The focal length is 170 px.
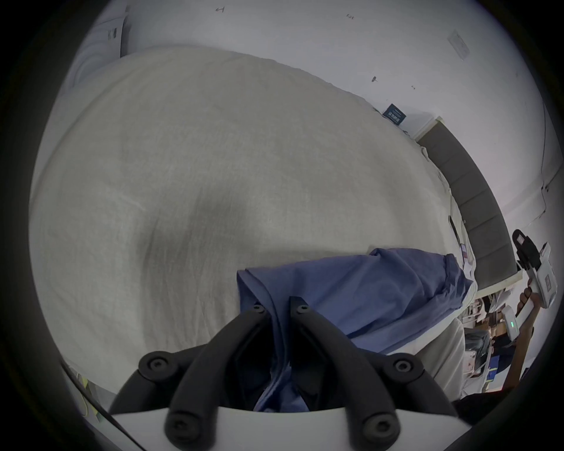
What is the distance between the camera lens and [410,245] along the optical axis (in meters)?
0.279

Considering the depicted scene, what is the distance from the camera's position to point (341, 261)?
159 millimetres

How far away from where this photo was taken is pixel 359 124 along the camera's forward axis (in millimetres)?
432

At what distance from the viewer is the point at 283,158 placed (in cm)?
22.4

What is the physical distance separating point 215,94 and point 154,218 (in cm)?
26.8

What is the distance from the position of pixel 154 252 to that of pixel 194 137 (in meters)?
0.157

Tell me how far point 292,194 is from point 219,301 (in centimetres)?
14.5

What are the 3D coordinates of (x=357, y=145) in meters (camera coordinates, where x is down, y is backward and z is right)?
(-0.192, -0.343, 0.178)

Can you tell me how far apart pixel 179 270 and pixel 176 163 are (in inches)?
4.88

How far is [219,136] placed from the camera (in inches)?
7.89

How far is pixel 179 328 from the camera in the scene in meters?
0.105

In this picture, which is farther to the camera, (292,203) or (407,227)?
(407,227)

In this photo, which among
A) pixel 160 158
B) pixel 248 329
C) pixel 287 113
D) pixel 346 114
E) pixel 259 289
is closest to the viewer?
pixel 248 329

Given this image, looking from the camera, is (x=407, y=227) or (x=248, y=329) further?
(x=407, y=227)

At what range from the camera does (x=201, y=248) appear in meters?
0.140

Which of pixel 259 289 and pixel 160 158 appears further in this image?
pixel 160 158

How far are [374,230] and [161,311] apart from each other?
0.293 meters

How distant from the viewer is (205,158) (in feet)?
0.587

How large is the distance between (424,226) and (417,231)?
66 mm

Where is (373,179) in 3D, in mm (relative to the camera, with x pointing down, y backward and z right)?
(-97, -307, 190)

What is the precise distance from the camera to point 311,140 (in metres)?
0.272

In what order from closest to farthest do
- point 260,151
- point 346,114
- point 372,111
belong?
1. point 260,151
2. point 346,114
3. point 372,111

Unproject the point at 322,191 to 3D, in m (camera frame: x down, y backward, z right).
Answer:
(-0.048, -0.226, 0.056)
